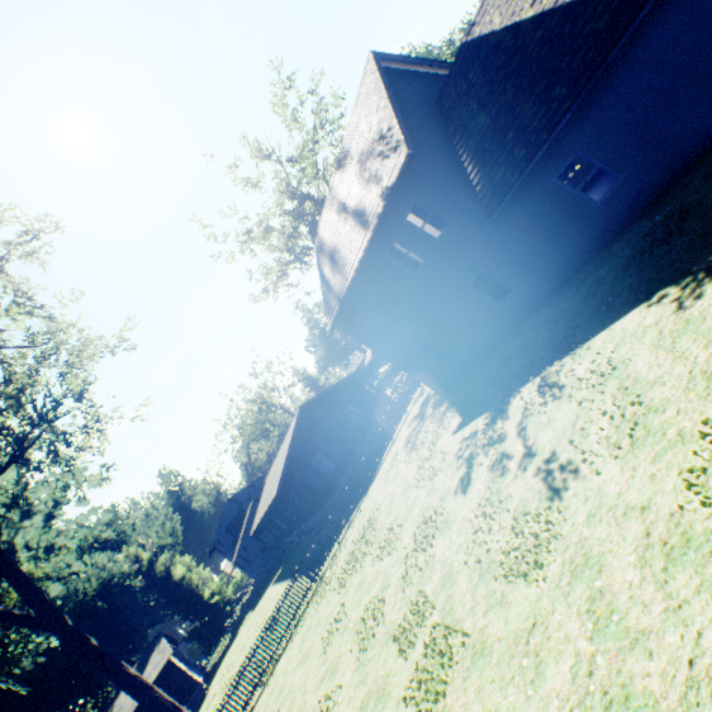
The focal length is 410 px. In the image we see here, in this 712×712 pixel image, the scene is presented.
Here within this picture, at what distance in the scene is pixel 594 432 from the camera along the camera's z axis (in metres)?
7.48

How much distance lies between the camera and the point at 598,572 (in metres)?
5.65

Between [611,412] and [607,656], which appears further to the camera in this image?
[611,412]

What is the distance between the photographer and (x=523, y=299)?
51.9 feet

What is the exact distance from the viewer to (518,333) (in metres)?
15.7

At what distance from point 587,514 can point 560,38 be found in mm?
12180

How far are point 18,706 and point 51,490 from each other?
131ft

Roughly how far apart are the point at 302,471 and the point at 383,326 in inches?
574

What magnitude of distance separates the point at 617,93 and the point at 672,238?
4.22m

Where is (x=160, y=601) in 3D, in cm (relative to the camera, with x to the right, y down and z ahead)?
(-2600, 3243, 5335)

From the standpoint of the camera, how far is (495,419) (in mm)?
12420

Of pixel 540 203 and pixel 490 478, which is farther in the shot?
pixel 540 203

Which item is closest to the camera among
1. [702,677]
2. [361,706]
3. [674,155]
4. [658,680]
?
[702,677]

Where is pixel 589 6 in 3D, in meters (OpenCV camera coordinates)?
(5.86, -8.78, 10.27)

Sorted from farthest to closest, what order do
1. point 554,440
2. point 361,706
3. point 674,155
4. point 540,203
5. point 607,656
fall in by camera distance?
point 540,203 → point 674,155 → point 361,706 → point 554,440 → point 607,656

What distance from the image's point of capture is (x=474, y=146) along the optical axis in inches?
578

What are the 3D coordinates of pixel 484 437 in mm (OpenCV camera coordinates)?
(3778, 2388, 12193)

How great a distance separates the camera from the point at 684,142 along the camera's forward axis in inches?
416

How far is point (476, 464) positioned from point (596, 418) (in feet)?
14.5

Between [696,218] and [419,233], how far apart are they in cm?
868

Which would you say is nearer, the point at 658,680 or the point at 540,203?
the point at 658,680

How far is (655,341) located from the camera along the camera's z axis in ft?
25.0

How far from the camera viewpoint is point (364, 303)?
20144 millimetres
